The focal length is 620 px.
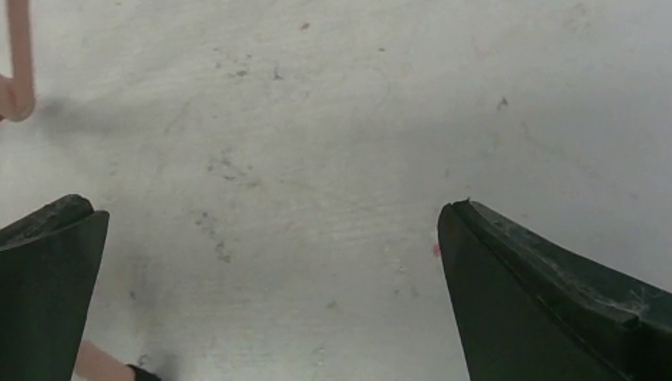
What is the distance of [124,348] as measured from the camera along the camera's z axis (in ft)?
0.99

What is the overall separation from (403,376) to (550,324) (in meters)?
0.19

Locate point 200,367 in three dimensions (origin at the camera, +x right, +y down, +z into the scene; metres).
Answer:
(-0.064, 0.082, 0.293)

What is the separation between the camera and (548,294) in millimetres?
95

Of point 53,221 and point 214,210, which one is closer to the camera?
point 53,221

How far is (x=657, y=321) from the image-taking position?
7.9 cm

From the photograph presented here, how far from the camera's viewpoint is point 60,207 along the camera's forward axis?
12.7cm

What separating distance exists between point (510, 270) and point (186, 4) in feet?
0.90

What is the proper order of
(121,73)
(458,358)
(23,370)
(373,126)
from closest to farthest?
(23,370), (458,358), (373,126), (121,73)

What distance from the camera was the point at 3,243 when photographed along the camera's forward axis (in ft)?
0.34

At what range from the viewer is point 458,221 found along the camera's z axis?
139mm

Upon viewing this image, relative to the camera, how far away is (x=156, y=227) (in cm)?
31.0

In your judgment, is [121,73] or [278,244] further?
[121,73]

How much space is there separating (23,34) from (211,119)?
99mm

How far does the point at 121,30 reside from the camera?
33.6 cm

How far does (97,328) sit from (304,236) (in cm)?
11.4

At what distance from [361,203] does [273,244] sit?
0.153 ft

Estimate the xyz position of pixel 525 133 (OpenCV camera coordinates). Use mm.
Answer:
(86, -27, 289)

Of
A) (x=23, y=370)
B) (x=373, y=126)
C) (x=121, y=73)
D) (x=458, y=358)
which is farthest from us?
(x=121, y=73)

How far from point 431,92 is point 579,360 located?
0.737 ft

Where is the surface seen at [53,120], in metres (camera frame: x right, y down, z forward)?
(-0.158, -0.039, 0.331)

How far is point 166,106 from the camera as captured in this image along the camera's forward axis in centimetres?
32.2

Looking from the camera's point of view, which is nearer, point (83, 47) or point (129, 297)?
point (129, 297)
